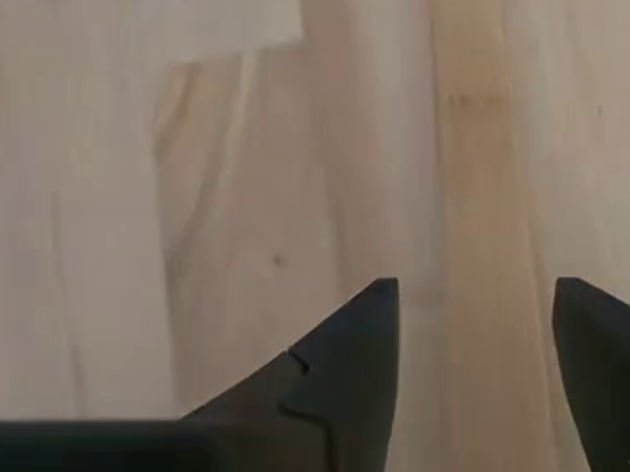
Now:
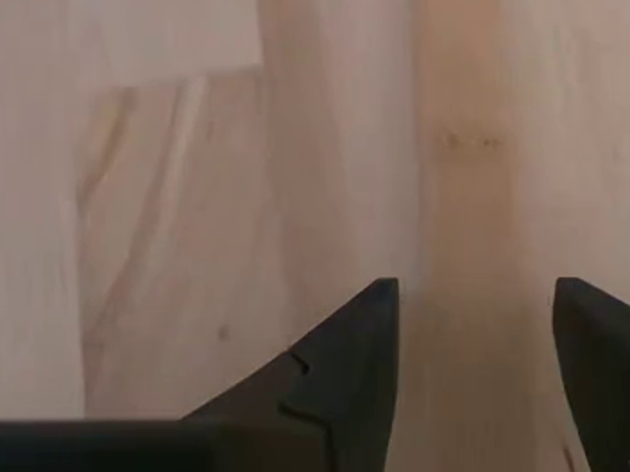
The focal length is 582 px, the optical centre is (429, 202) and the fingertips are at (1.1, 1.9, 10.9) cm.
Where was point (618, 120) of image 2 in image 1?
[602, 79]
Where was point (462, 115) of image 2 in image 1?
[471, 80]
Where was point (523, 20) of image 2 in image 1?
out of view
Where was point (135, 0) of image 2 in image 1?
out of view
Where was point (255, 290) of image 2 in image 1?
[304, 229]
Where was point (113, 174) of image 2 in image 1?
[183, 136]
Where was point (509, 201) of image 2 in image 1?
[511, 151]
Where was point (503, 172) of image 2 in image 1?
[506, 126]
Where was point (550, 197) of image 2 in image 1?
[546, 148]
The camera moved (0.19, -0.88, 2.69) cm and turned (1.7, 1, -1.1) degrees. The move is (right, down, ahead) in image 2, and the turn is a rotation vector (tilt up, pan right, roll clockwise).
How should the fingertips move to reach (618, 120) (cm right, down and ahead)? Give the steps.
In image 1: (602, 79)
Lens distortion: small
Corrected for the turn = (602, 79) rotated by (-1.7, -1, 1.1) degrees = (592, 101)
Disparity in x = 592 - 618 = -26 px
Pixels from centre = 592 - 429 = 163 px
Depth = (focal length * move right - pixels from centre * move ahead) / disparity = (582 * 0.19 - 163 * 2.69) / (-26) = (110.58 - 438.47) / (-26) = -327.89 / (-26) = 12.6 cm
Right of the camera = (x - centre x) * depth / focal length = (618 - 429) * 12.6 / 582 = 4.1 cm
Down from the camera = (y - centre y) * depth / focal length = (120 - 202) * 12.6 / 582 = -1.8 cm
Offset = (right, down, depth) - fingertips = (4.1, -1.8, 12.6) - (1.1, 1.9, 10.9) = (3.0, -3.7, 1.7) cm
Between the fingers? no
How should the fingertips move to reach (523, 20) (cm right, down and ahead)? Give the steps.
In image 1: out of view, so can't triangulate
Depth ≈ 13.6 cm
Right of the camera = (x - centre x) * depth / focal length = (523 - 429) * 13.6 / 582 = 2.2 cm
Down from the camera = (y - centre y) * depth / focal length = (20 - 202) * 13.6 / 582 = -4.3 cm
Offset = (right, down, depth) - fingertips = (2.2, -4.3, 13.6) - (1.1, 1.9, 10.9) = (1.1, -6.2, 2.7) cm
Between the fingers? no
